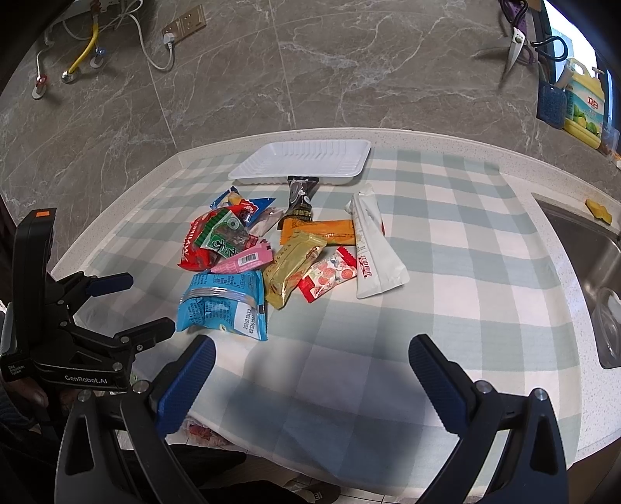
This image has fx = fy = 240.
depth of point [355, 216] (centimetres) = 28.7
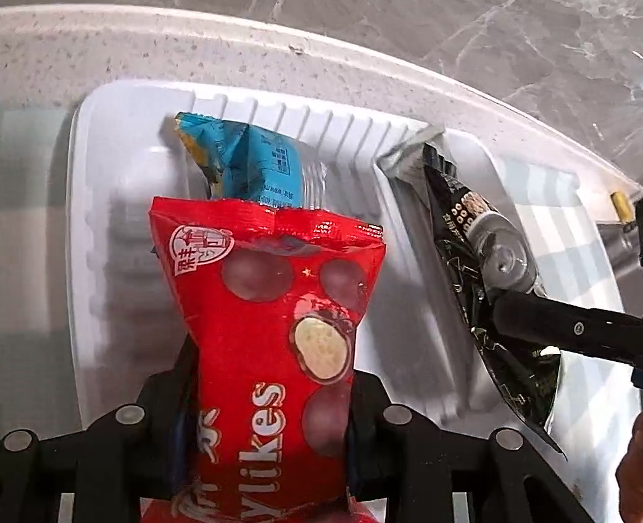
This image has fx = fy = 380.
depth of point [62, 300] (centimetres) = 13.5
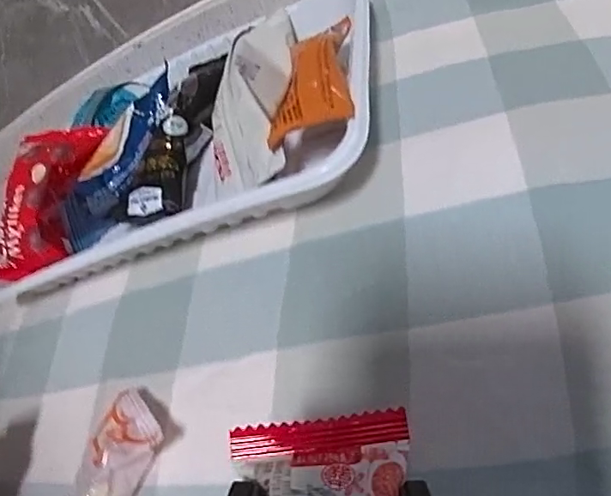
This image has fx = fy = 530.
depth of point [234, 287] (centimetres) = 23.9
